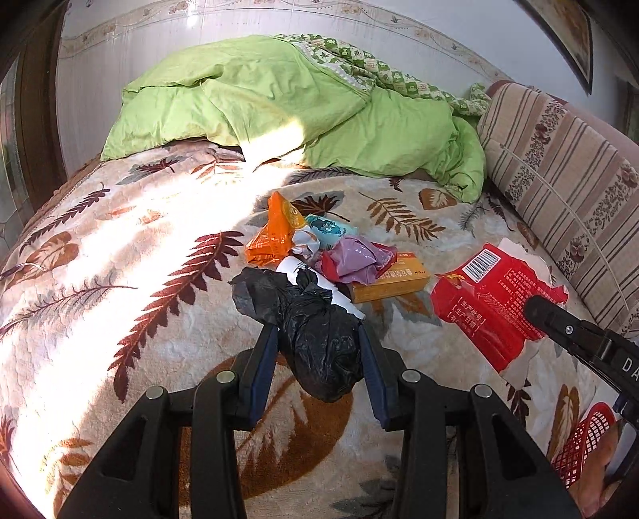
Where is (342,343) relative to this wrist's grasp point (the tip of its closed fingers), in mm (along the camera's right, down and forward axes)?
(11, 1, -21)

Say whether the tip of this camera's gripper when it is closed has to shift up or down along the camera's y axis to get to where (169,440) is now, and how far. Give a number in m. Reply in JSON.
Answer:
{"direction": "down", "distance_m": 0.018}

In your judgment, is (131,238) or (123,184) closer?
(131,238)

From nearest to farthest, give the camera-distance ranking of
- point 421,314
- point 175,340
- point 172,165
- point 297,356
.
1. point 297,356
2. point 175,340
3. point 421,314
4. point 172,165

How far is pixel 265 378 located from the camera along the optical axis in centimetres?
8.5

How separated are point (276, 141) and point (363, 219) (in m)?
0.249

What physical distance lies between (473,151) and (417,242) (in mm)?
449

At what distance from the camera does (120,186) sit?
349 mm

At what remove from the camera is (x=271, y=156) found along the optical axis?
46.5cm

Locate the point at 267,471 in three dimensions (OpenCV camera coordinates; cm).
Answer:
(-3.4, 13.5, 11.7)

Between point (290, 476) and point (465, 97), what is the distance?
130.1cm

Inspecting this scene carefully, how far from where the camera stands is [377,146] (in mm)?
537

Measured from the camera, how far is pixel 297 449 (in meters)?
0.134

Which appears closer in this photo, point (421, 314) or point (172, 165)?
point (421, 314)

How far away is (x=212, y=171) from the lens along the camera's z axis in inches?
16.58

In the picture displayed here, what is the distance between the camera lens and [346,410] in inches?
6.46

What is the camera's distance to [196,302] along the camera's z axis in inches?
8.44

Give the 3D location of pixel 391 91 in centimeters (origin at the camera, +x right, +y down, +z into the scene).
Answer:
(22.3, -53.6, 58.9)

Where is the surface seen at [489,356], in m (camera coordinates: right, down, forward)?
(0.093, 0.049, 0.104)

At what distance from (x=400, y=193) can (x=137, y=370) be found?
1.777 feet

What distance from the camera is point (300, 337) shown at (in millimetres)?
111

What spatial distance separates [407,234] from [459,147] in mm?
482

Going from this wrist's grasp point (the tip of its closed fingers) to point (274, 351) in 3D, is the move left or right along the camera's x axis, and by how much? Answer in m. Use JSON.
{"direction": "left", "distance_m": 0.019}

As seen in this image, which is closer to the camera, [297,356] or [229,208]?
[297,356]

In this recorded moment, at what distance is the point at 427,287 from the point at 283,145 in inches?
15.37

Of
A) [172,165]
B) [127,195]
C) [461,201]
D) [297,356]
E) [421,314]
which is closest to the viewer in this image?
[297,356]

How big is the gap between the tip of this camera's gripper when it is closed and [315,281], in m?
0.028
